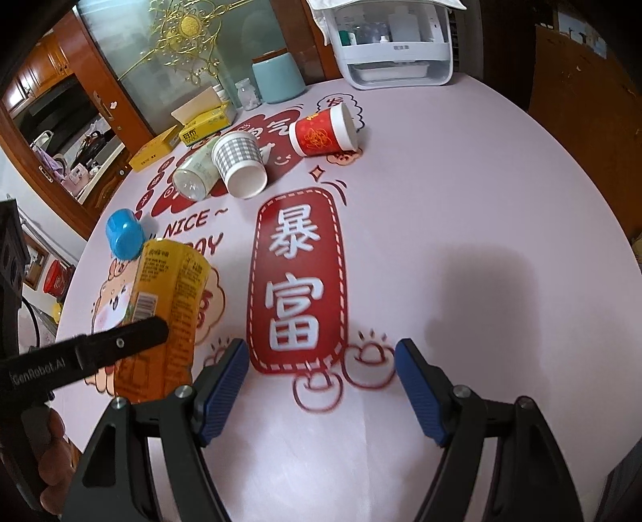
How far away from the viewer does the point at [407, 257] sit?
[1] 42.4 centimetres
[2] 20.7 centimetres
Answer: [2] 20.7 centimetres
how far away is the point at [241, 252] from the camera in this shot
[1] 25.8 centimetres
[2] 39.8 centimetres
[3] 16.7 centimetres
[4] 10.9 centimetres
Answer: [1] 25.8 centimetres
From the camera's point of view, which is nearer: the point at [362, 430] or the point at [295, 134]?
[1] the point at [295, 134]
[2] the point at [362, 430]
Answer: [2] the point at [362, 430]
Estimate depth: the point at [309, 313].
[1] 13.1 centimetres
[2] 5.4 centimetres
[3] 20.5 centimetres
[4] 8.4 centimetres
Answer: [3] 20.5 centimetres
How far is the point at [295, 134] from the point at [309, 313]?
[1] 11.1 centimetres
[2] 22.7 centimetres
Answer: [2] 22.7 centimetres
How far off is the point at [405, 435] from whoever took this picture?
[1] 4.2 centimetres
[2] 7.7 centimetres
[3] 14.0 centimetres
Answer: [3] 14.0 centimetres
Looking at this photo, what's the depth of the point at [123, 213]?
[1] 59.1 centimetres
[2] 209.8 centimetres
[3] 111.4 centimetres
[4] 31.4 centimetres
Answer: [4] 31.4 centimetres
